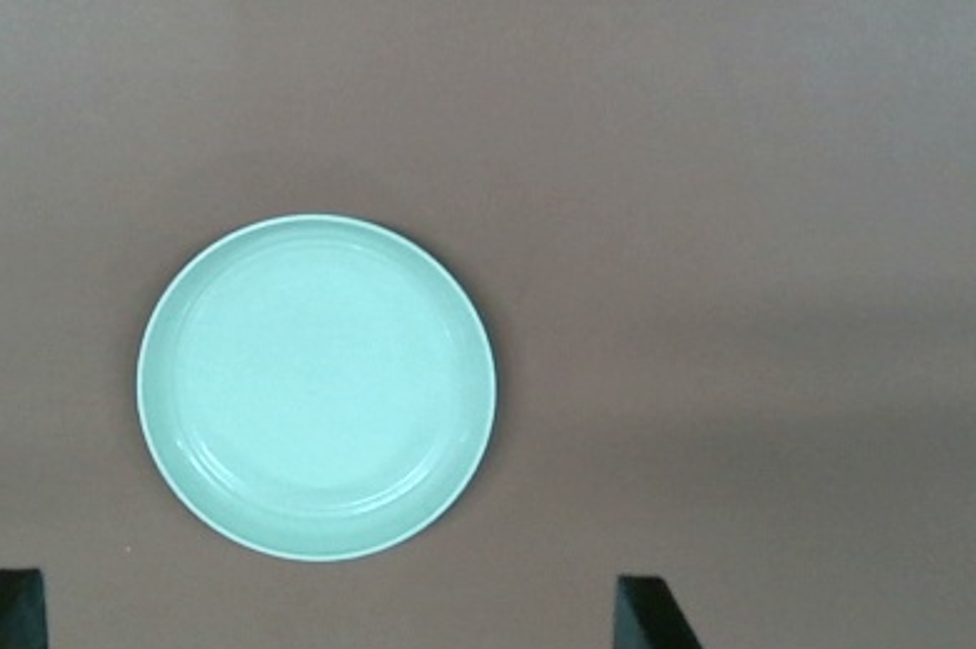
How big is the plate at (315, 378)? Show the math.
True size ≈ 19.7 cm
Edge pixels: (191, 262), (440, 511)
Size in pixels = sqrt((440 - 191)^2 + (511 - 262)^2) = 352 px
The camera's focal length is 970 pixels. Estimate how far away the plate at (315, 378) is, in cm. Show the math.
Distance from the camera = focal length * true size / size in pixels = 970 * 19.7 / 352 = 54.3 cm
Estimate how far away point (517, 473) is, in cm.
56.4
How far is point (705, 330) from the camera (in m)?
0.550
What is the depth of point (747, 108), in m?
0.532
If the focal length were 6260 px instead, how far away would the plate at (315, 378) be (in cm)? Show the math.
Distance from the camera = focal length * true size / size in pixels = 6260 * 19.7 / 352 = 350.3 cm
